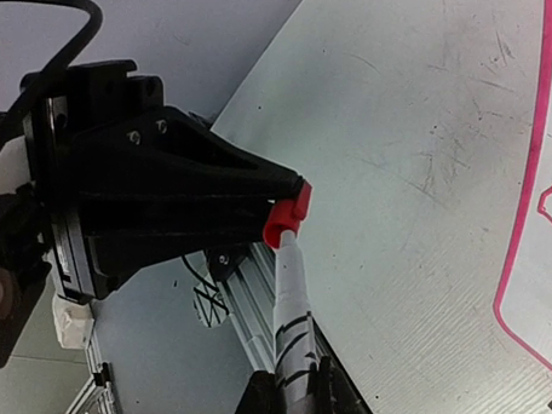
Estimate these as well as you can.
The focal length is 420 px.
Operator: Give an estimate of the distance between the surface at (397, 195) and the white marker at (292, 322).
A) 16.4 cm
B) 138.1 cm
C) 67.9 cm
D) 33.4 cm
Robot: D) 33.4 cm
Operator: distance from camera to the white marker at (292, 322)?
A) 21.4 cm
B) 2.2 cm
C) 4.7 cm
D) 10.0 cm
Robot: D) 10.0 cm
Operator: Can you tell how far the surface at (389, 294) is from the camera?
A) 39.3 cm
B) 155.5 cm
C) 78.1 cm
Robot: A) 39.3 cm
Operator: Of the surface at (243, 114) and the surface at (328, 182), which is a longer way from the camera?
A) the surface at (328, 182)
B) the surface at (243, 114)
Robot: B) the surface at (243, 114)
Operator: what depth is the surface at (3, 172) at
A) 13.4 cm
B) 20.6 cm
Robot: A) 13.4 cm
